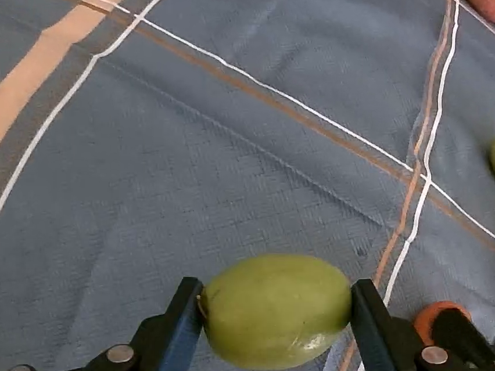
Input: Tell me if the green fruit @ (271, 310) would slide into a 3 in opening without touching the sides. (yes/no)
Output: Yes
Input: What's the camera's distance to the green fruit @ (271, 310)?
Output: 3.9 in
